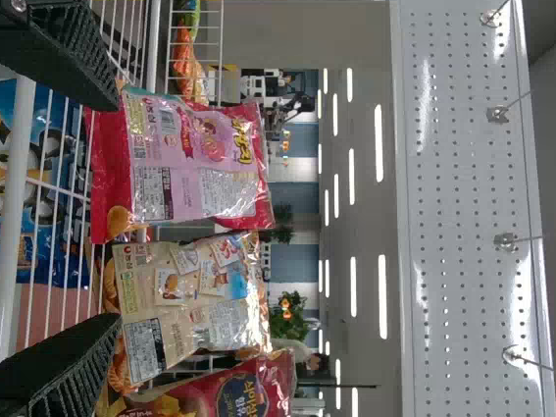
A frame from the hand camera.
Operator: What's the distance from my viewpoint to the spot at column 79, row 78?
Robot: 13 cm.
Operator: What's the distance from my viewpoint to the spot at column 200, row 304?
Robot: 43 cm.
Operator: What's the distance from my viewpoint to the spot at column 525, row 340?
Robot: 49 cm.
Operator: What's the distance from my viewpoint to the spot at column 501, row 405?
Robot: 48 cm.
